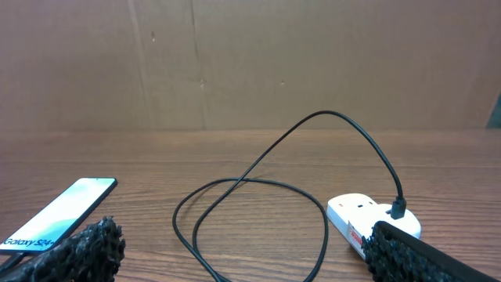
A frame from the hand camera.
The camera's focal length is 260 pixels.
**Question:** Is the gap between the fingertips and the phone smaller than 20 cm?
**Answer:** no

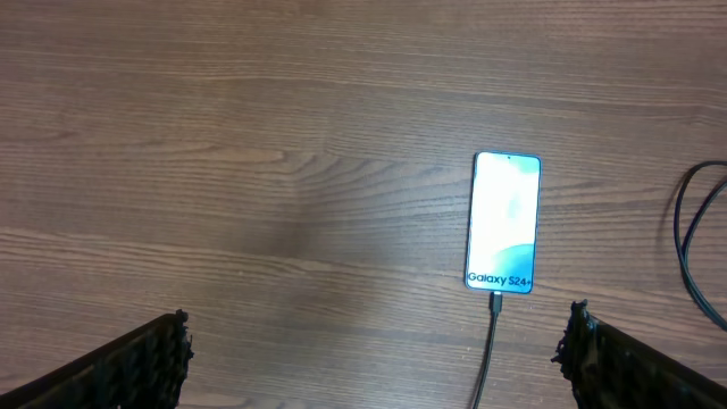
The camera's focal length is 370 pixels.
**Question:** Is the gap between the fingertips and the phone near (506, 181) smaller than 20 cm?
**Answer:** no

